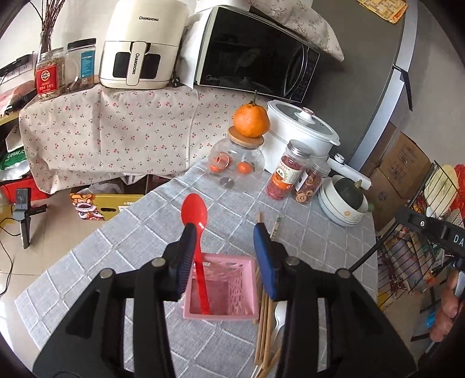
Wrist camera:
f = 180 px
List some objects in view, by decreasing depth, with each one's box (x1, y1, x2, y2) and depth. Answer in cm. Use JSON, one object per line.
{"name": "clear glass jar", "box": [207, 131, 264, 193], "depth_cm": 48.2}
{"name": "cardboard box", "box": [69, 175, 169, 221], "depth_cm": 47.1}
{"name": "clear glass jar", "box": [292, 156, 331, 204], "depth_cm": 42.1}
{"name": "white bowl", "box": [318, 187, 355, 227], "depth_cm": 41.5}
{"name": "black microwave oven", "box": [195, 6, 319, 103], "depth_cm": 39.8}
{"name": "white bowl", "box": [319, 185, 360, 227], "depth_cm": 39.3}
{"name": "white electric cooker", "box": [262, 100, 371, 190], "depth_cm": 39.2}
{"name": "white bowl", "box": [324, 175, 368, 222], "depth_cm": 37.7}
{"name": "clear glass jar", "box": [266, 140, 311, 200], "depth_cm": 35.2}
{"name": "pink plastic basket", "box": [183, 253, 259, 321], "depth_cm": 24.5}
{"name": "red plastic spoon", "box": [181, 193, 210, 315], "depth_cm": 17.1}

